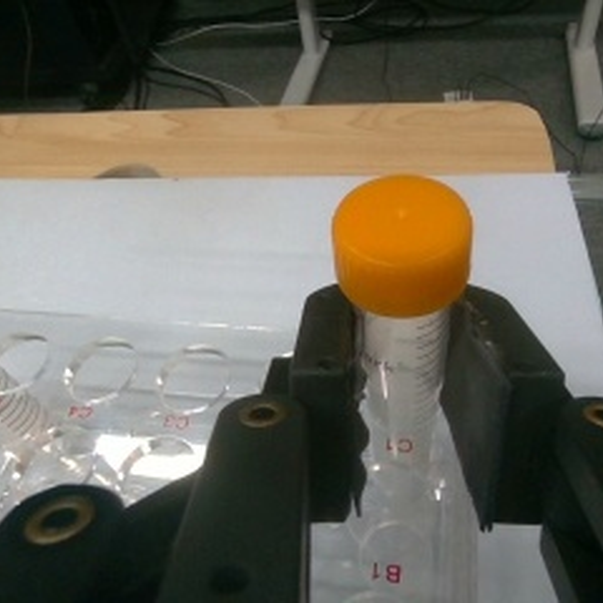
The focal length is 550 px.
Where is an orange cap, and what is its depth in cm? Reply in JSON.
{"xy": [403, 217], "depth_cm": 6.7}
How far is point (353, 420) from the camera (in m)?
0.077
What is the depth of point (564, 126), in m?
1.292
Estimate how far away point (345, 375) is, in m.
0.075
